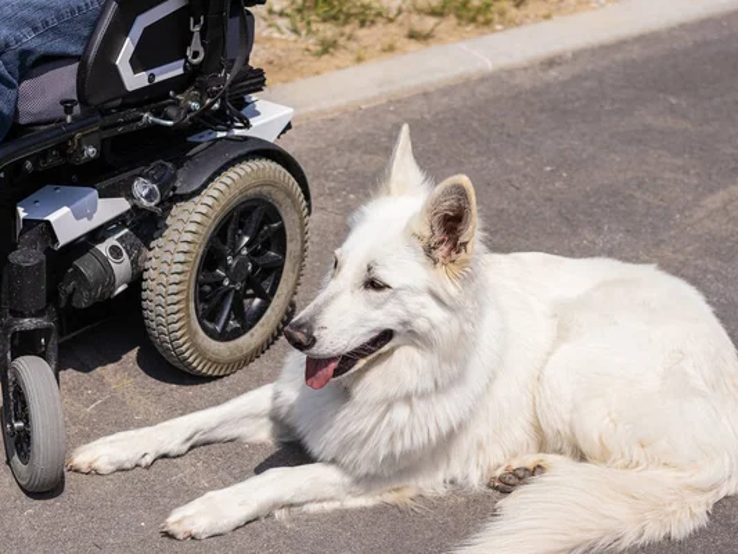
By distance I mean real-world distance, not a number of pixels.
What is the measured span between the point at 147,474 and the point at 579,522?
1499mm

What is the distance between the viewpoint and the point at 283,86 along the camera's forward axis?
6.88 meters

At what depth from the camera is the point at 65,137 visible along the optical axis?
10.9 ft

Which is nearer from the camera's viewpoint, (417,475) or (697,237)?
(417,475)

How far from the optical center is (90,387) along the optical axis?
4.09 meters

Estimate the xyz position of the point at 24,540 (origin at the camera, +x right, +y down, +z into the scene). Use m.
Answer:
(-1.10, 0.84, 3.31)

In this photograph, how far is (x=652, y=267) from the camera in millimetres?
4277

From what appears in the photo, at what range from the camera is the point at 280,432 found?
392 centimetres

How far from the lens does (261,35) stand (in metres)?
7.51

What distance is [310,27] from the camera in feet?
25.2

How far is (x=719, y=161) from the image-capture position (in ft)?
21.8

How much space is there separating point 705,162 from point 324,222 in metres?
2.67

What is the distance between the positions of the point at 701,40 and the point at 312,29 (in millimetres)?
3354

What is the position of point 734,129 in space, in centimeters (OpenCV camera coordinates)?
(251, -101, 711)

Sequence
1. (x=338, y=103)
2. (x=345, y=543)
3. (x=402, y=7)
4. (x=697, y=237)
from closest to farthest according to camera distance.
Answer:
1. (x=345, y=543)
2. (x=697, y=237)
3. (x=338, y=103)
4. (x=402, y=7)

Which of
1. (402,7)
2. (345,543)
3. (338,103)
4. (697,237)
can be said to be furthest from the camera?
(402,7)

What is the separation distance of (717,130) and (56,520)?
5.32 metres

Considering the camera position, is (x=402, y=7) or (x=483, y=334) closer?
(x=483, y=334)

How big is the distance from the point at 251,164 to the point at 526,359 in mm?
1284

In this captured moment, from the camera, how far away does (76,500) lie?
11.5 ft

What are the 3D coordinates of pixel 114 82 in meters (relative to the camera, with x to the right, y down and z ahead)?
(-0.86, -0.65, 3.49)

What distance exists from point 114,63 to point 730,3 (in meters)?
7.47

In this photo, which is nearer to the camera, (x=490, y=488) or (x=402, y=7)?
(x=490, y=488)
